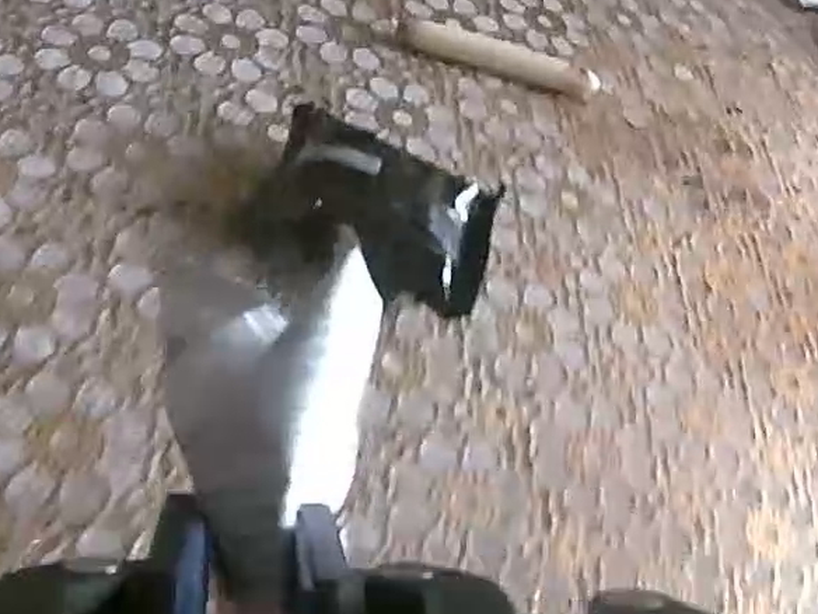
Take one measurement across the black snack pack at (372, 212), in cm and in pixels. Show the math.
Actual size: about 6.9 cm
Edges: (276, 169), (487, 264)
Apparent size = sqrt((487 - 276)^2 + (264 - 169)^2) = 231 px
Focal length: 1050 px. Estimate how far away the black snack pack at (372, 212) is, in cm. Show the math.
Distance = focal length * actual size / apparent size = 1050 * 6.9 / 231 = 31.4 cm
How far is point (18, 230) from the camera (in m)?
0.295
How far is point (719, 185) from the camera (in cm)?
38.8
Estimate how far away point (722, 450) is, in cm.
30.8
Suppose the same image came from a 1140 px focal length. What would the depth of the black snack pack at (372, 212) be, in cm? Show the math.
Distance = focal length * actual size / apparent size = 1140 * 6.9 / 231 = 34.1 cm
